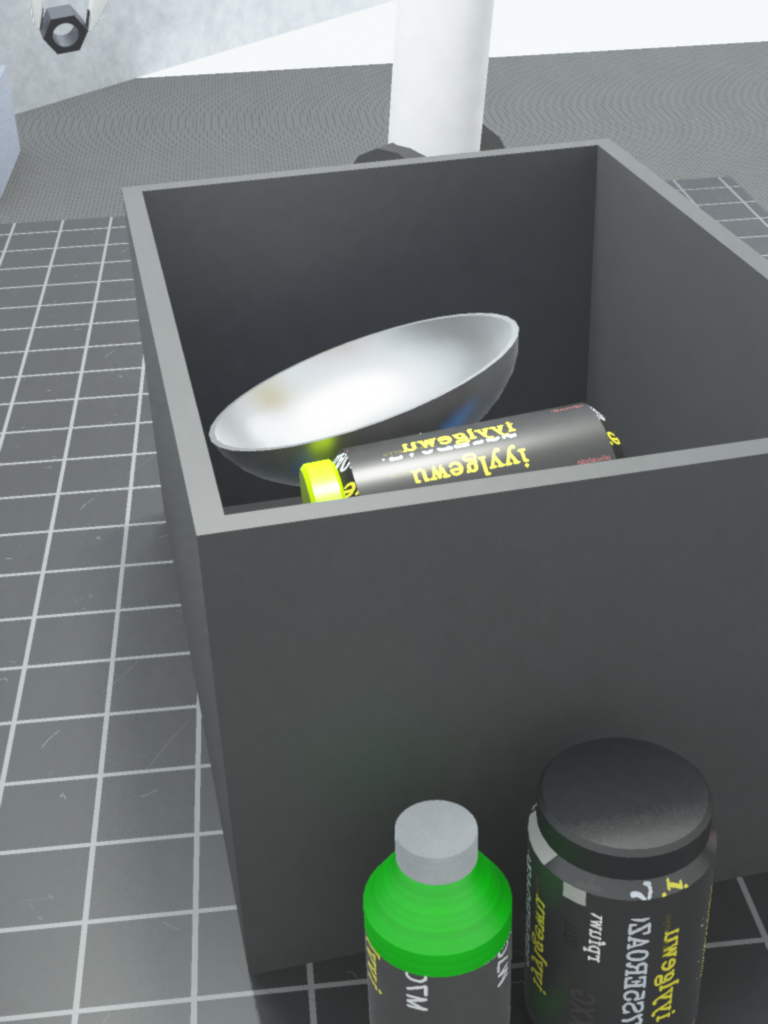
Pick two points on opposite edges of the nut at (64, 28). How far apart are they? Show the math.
Physical size ≈ 4.3 cm
Endpoints: (41, 33), (85, 25)
Size in pixels = √((85 − 41)² + (33 − 25)²) = 45 px
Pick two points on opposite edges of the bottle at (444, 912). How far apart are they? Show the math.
Physical size ≈ 5.4 cm
Endpoints: (364, 912), (511, 912)
Size in pixels = 511 − 364 = 147 px
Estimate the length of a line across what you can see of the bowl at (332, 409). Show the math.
Physical size ≈ 15.4 cm
Endpoints: (220, 450), (518, 344)
Size in pixels = √((518 − 220)² + (450 − 344)²) = 316 px
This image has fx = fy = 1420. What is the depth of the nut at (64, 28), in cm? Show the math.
Depth = focal length × physical size ÷ size in pixels = 1420 × 4.3 ÷ 45 = 135.7 cm
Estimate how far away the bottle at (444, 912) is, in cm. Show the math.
Depth = focal length × physical size ÷ size in pixels = 1420 × 5.4 ÷ 147 = 52.2 cm
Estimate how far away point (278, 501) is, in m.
0.94
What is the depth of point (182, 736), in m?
0.74
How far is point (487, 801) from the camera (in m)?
0.58
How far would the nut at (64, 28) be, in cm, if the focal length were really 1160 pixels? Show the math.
Depth = focal length × physical size ÷ size in pixels = 1160 × 4.3 ÷ 45 = 110.8 cm
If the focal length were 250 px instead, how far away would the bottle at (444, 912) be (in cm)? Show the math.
Depth = focal length × physical size ÷ size in pixels = 250 × 5.4 ÷ 147 = 9.2 cm
